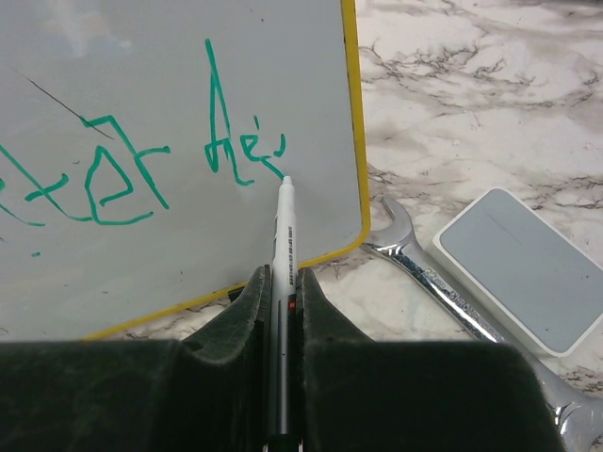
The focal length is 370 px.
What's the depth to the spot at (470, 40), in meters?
0.343
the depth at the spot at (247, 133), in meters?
0.171
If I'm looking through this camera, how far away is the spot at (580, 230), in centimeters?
26.4
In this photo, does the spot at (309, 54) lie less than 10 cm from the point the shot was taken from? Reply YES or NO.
NO
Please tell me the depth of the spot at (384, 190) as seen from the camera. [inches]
11.3
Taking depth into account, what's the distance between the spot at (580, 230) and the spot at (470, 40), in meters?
0.200
